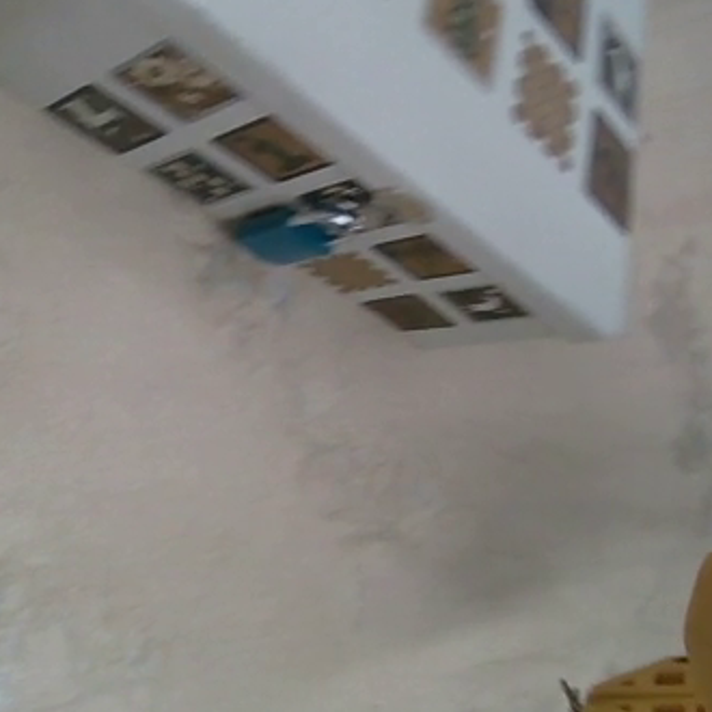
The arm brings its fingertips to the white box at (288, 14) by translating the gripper 0.6 cm to the right, 4.1 cm up and 15.0 cm forward.
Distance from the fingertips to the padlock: 19.1 cm.
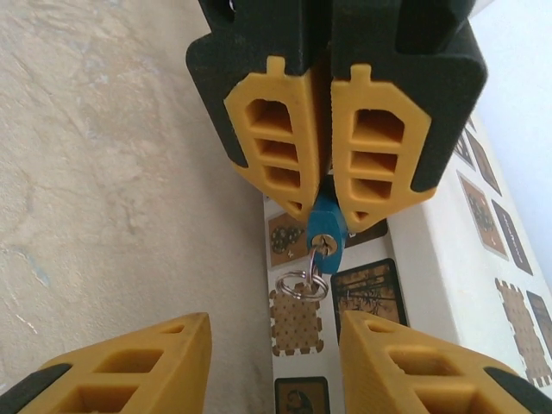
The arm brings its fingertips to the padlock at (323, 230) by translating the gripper 1.4 cm to the right, 1.9 cm up and 2.0 cm forward.
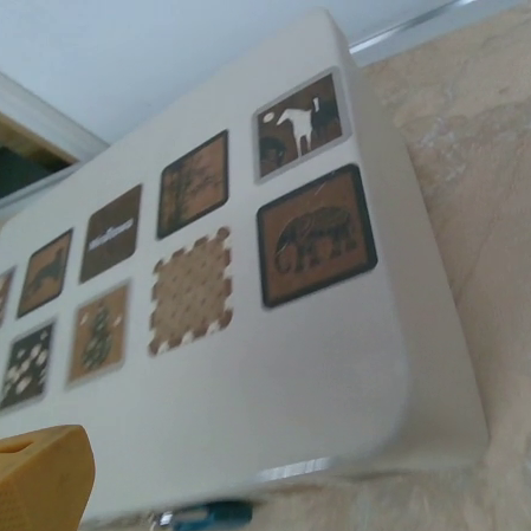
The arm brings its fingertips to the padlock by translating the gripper 4.7 cm to the left, 9.6 cm down and 5.5 cm forward.
